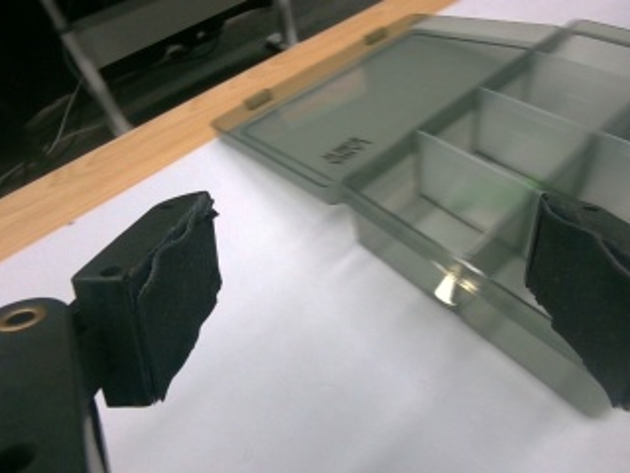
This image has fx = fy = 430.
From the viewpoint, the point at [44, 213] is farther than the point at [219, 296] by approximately 3.9 in.
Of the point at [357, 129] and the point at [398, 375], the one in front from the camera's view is the point at [398, 375].
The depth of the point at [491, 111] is 8.6 in.
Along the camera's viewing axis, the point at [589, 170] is 7.6 in out.
